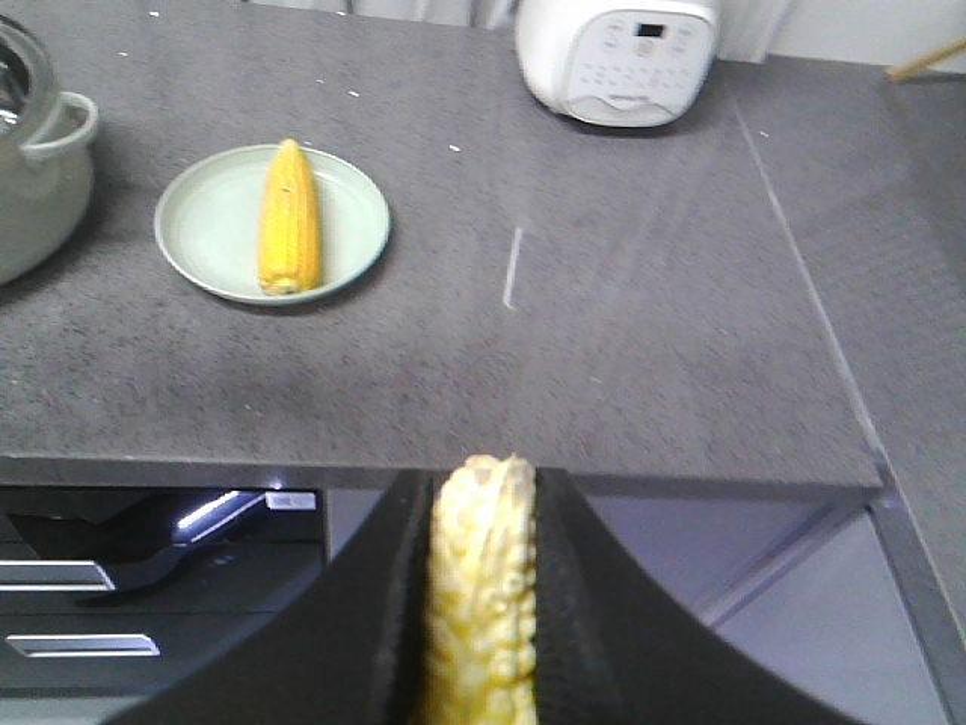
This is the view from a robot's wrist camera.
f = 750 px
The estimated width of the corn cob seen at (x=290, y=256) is 2 in.
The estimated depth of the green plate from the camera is 26 in.
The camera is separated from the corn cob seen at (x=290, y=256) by 24 in.
